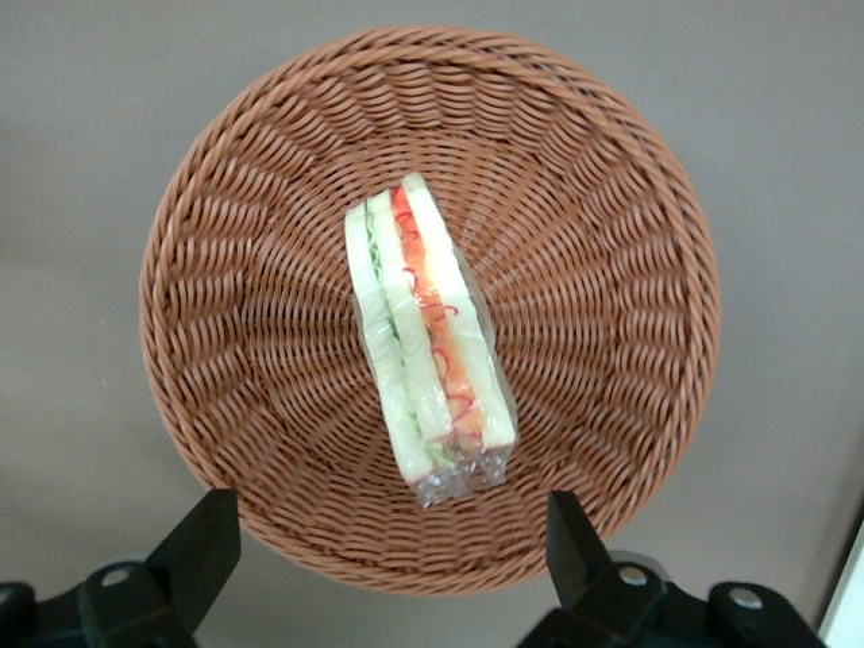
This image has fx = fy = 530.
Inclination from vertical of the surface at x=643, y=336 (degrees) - 28°
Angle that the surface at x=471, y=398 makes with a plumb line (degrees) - 53°
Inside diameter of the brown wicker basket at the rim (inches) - 10.7 in
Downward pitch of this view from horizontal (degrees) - 79°
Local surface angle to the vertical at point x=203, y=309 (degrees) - 31°
